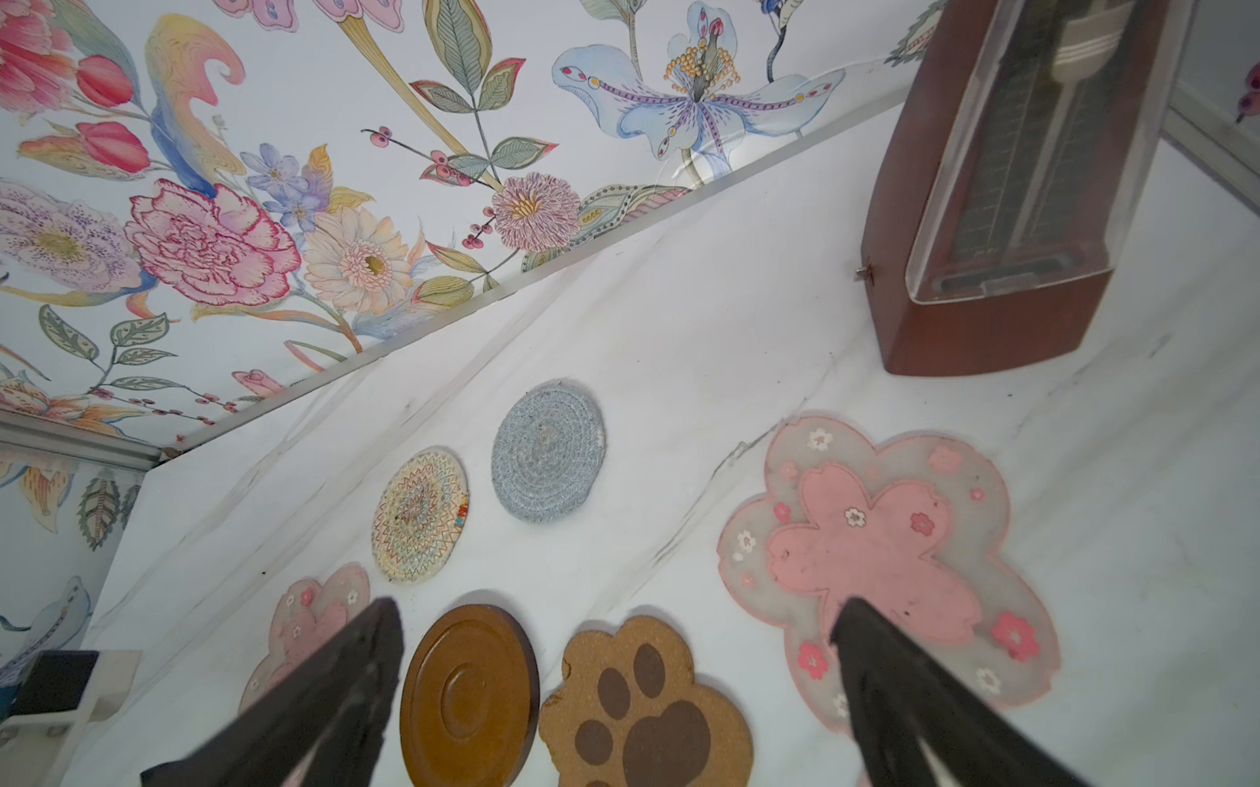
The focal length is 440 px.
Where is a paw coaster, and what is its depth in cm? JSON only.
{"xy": [632, 725], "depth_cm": 25.4}
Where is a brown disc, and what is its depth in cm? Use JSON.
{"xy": [470, 686], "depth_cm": 30.0}
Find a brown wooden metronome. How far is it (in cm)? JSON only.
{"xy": [1017, 162], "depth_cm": 16.9}
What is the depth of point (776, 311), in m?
0.321
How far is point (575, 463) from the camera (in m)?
0.337
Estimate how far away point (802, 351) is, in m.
0.303
